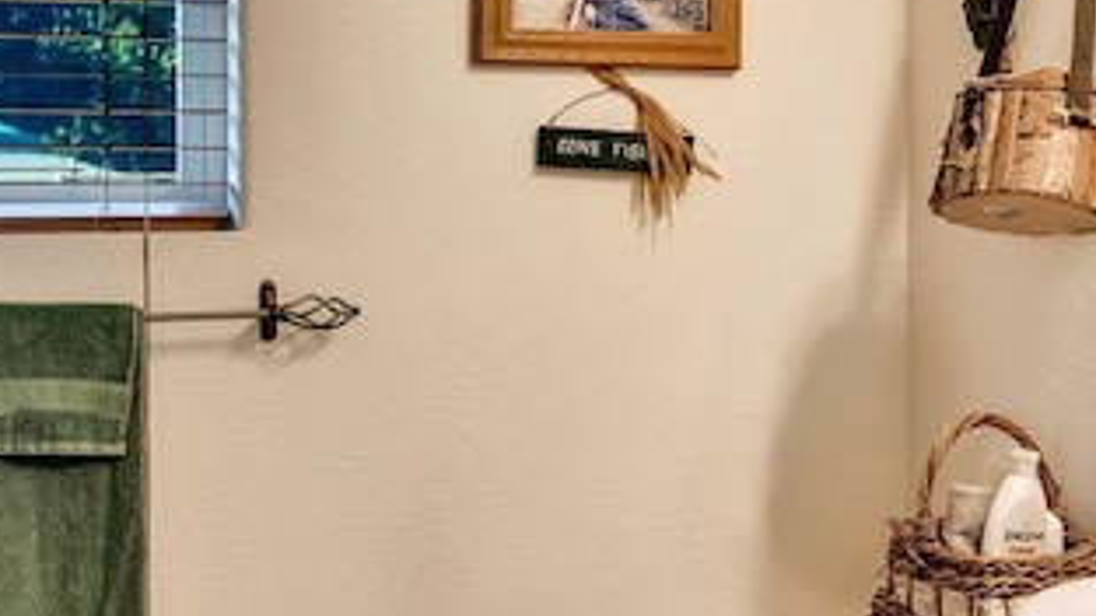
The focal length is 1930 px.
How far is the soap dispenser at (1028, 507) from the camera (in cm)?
223.2
